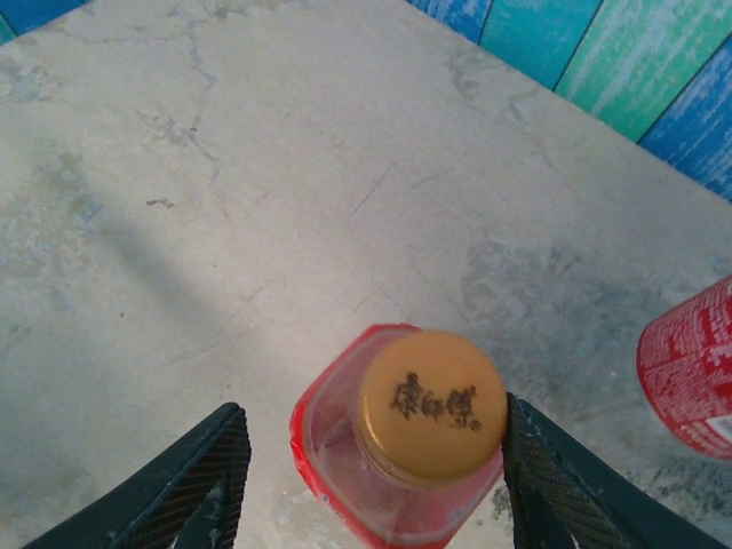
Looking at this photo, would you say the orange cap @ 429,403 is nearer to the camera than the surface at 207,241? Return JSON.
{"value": true}
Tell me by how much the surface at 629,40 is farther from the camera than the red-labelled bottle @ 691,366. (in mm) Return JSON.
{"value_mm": 197}
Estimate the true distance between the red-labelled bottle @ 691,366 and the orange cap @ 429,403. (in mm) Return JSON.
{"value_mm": 145}
